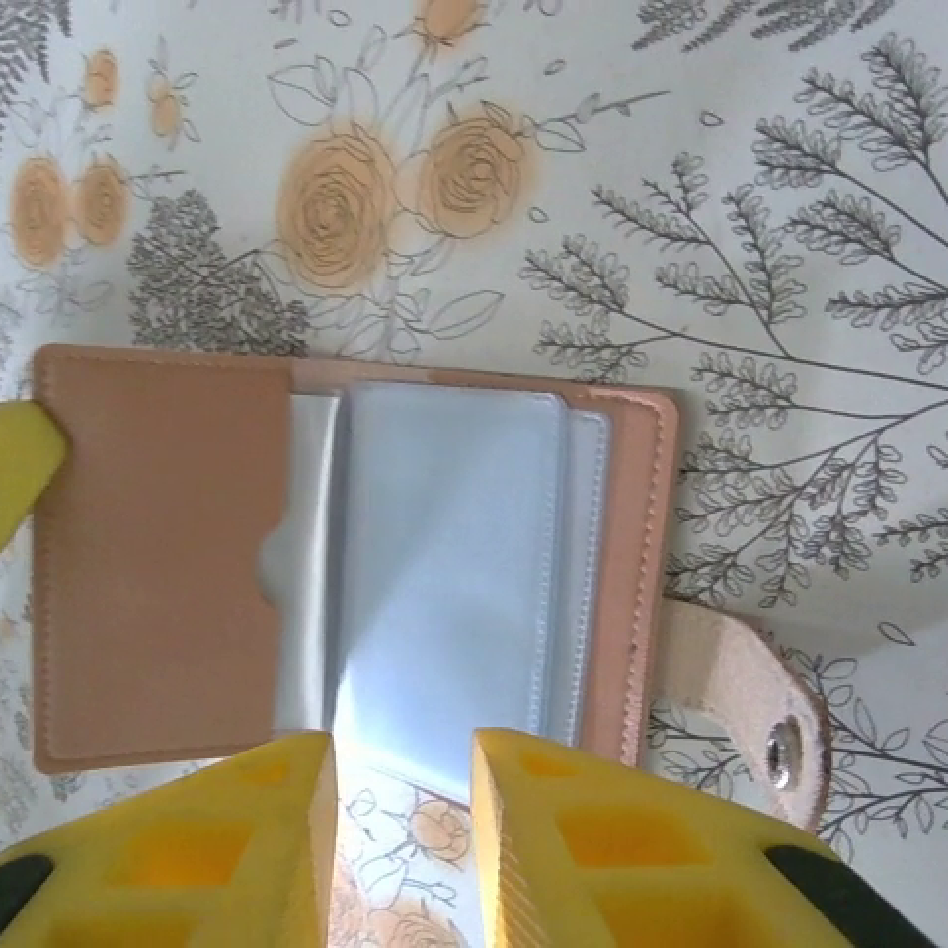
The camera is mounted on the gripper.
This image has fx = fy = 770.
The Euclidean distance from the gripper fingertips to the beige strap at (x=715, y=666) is 8.3cm.
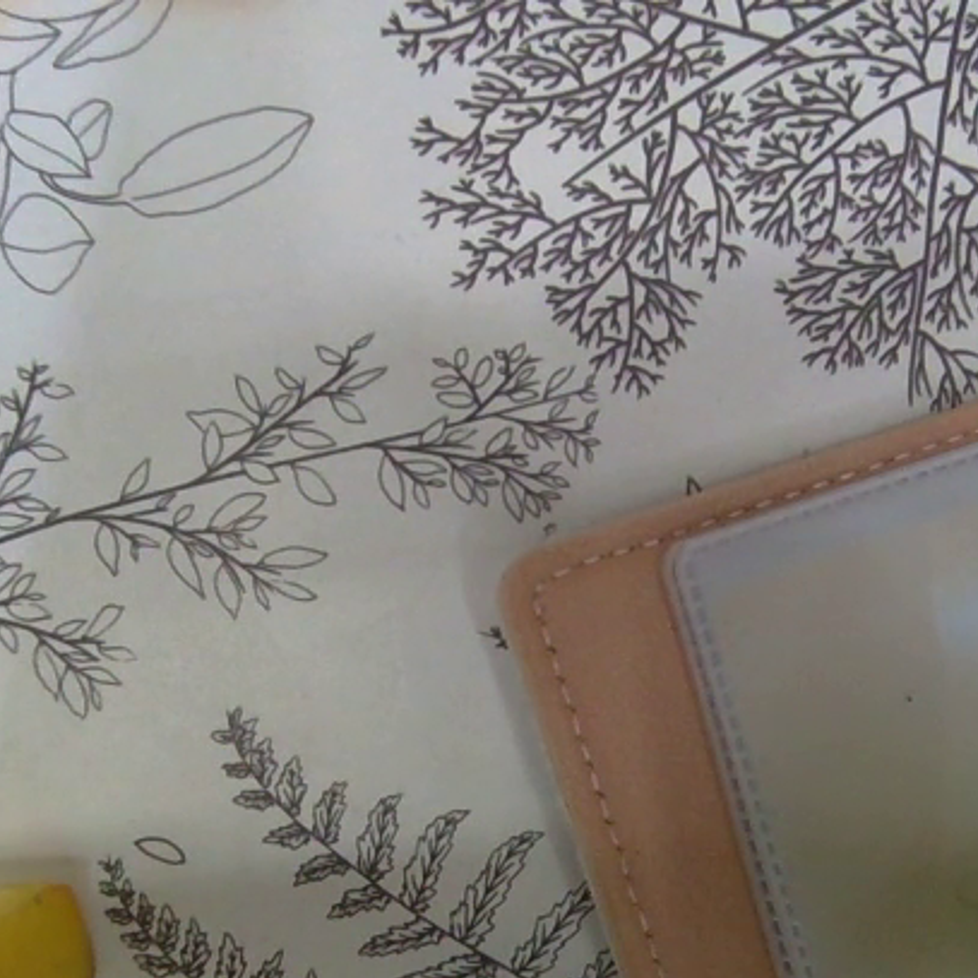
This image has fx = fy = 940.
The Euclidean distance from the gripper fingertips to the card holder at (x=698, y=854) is 1.7cm.
